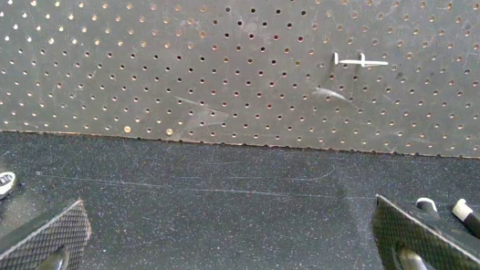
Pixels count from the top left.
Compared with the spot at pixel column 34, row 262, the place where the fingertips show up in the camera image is higher.
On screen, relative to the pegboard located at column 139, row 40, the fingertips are lower.
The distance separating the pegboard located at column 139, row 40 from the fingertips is 268 millimetres.
